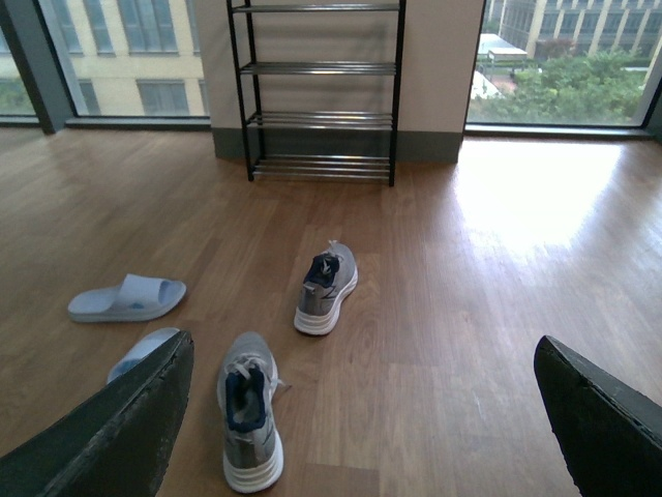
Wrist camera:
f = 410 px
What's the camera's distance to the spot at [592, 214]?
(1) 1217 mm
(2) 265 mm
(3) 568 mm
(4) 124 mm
1
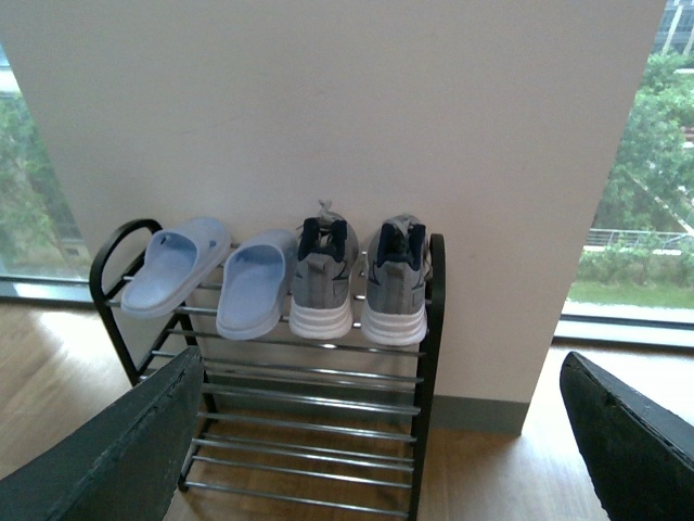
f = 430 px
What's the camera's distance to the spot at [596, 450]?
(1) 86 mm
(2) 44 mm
1
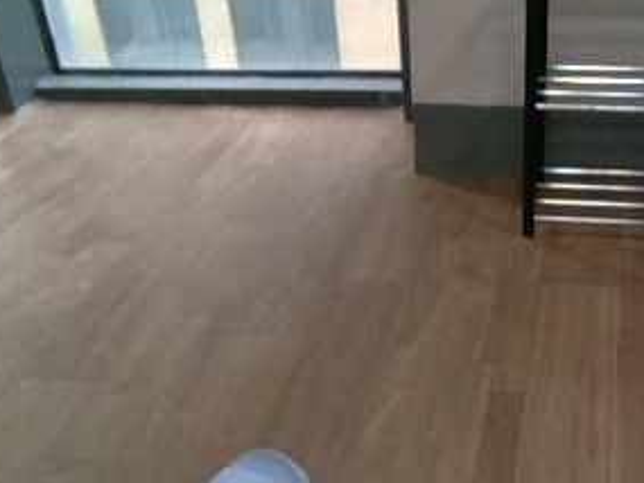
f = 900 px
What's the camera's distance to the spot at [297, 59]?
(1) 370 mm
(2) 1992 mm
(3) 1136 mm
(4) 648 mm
2
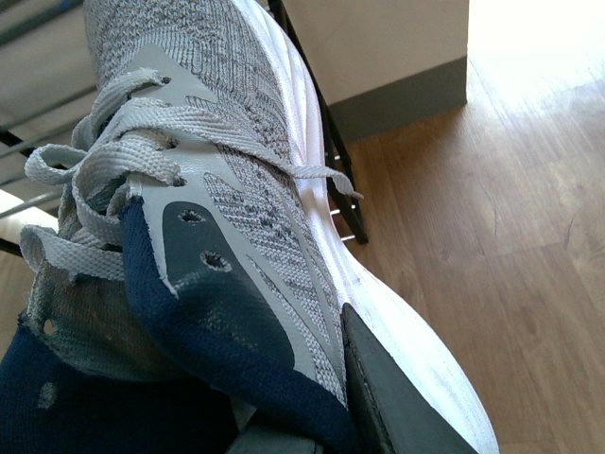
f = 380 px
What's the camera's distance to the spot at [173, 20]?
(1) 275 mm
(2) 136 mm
2
